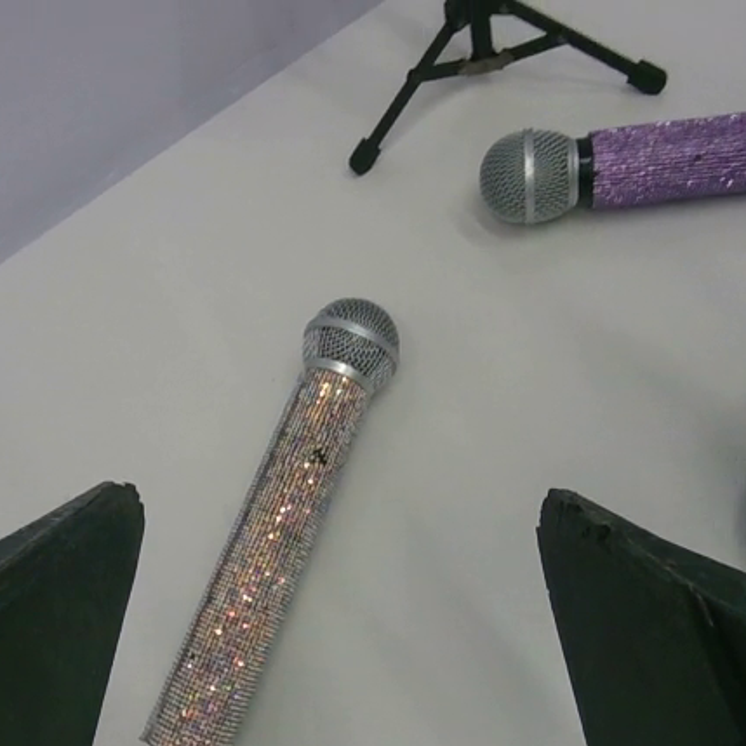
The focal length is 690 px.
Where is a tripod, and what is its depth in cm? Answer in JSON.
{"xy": [649, 77], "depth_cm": 40.6}
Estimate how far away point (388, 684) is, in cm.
29.9
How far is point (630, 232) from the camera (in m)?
0.374
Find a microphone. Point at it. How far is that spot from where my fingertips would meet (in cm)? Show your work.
Where the fingertips would meet: at (339, 504), depth ~ 14.9 cm
Microphone: at (350, 343), depth ~ 33.2 cm
Forward = object depth - fingertip depth = 33.2 - 14.9 = 18.3 cm
Right of the fingertips ~ 0.1 cm
Down from the fingertips ~ -5.6 cm
Straight-line distance = sqrt(forward**2 + right**2 + down**2) = sqrt(18.3**2 + 0.1**2 + (-5.6)**2) = 19.1 cm
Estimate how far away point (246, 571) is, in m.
0.300
